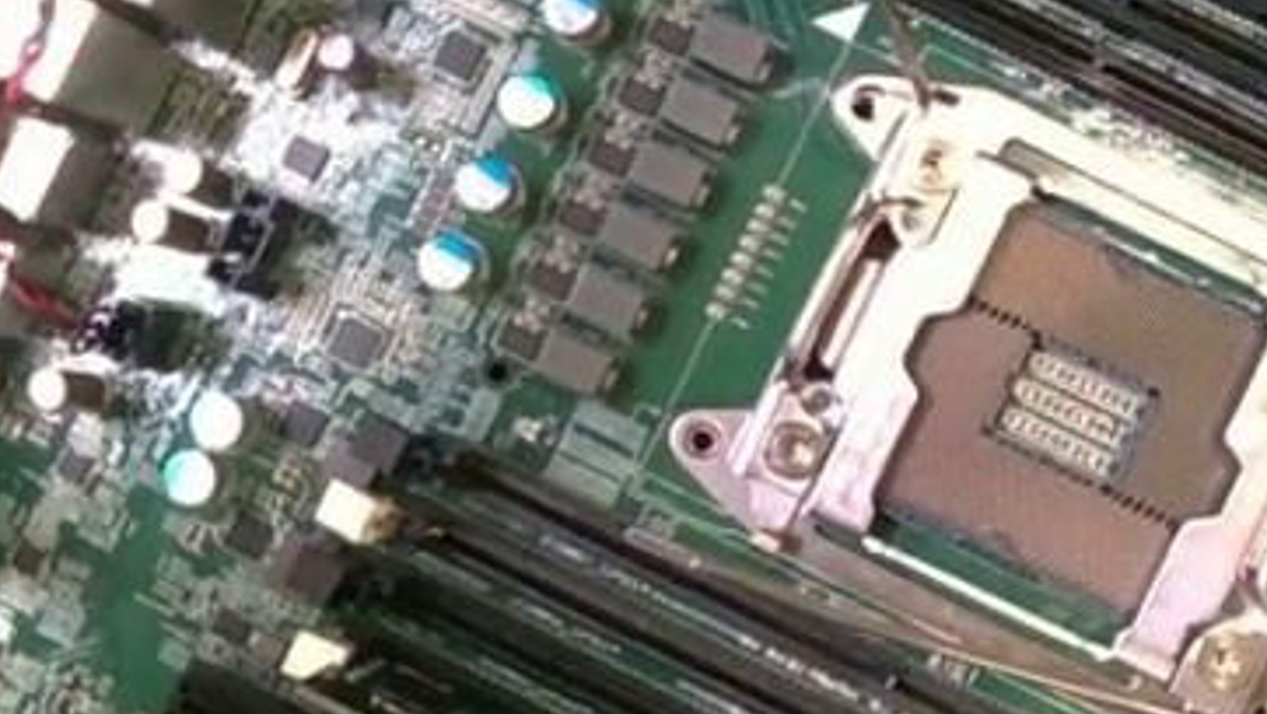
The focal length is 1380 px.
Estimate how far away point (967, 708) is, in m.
0.201
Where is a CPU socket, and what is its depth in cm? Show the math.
Pixel: (1076, 407)
Edges: (947, 652), (1190, 167)
Span in the image = sqrt((1190 - 947)^2 + (652 - 167)^2) = 542 px
Real span: about 8.2 cm
Depth = focal length * real span / span in the image = 1380 * 8.2 / 542 = 20.9 cm
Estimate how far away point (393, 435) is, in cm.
19.1
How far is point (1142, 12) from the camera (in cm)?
20.4
